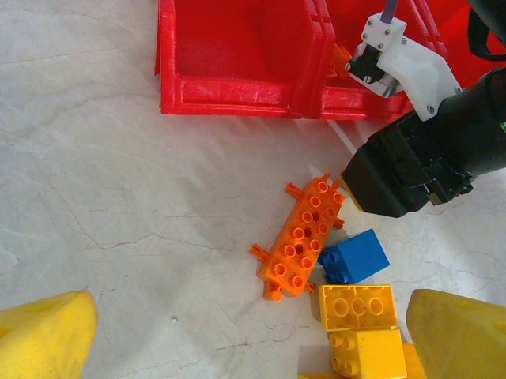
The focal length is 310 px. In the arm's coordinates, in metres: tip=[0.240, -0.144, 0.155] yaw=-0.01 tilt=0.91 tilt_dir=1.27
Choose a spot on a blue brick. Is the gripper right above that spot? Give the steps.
Blue brick: at (357, 257)
Where the gripper would land: (180, 316)
Offset right in the image ≈ 0.126 m
Offset up in the image ≈ 0.041 m
Image right, in the arm's axes = (cos(yaw), sin(yaw)) = (cos(-0.01), sin(-0.01)) = (1.000, -0.010)
Image up, in the arm's axes = (-sin(yaw), cos(yaw)) = (0.010, 1.000)
Move = offset right · image right + offset up · image up = 0.126 · (1.000, -0.010) + 0.041 · (0.010, 1.000) = (0.126, 0.040) m
Goal = tip + move = (0.240, -0.144) + (0.126, 0.040) = (0.366, -0.104) m
Distance to move = √(0.126² + 0.040²) = 0.132 m
Lined up (within 0.02 m)? 0.132 ≥ 0.02, so no
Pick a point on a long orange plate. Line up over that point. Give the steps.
Long orange plate: at (303, 241)
Where the gripper would land: (180, 316)
Offset right in the image ≈ 0.087 m
Offset up in the image ≈ 0.054 m
Image right, in the arm's axes = (cos(yaw), sin(yaw)) = (cos(-0.01), sin(-0.01)) = (1.000, -0.010)
Image up, in the arm's axes = (-sin(yaw), cos(yaw)) = (0.010, 1.000)
Move = offset right · image right + offset up · image up = 0.087 · (1.000, -0.010) + 0.054 · (0.010, 1.000) = (0.088, 0.053) m
Goal = tip + move = (0.240, -0.144) + (0.088, 0.053) = (0.328, -0.091) m
Distance to move = √(0.088² + 0.053²) = 0.103 m
Lined up before the move (within 0.02 m)? 0.103 ≥ 0.02, so no
